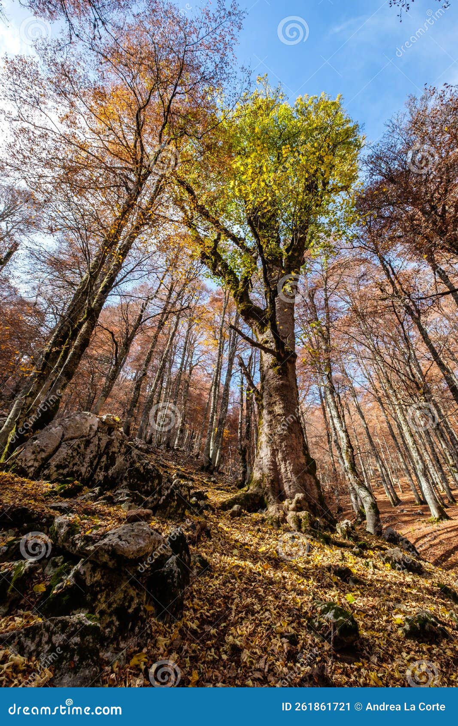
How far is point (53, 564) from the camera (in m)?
3.06
